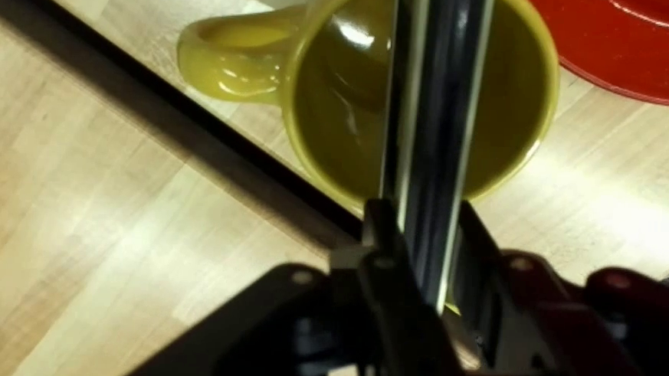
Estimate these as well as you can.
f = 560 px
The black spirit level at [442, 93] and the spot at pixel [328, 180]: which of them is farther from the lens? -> the spot at pixel [328, 180]
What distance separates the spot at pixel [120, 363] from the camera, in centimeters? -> 40.4 centimeters
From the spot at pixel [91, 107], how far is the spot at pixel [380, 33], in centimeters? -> 16.4 centimeters
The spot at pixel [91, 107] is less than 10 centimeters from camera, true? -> no
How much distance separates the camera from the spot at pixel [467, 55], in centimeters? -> 12.8 centimeters
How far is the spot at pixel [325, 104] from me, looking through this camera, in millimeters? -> 248 millimeters
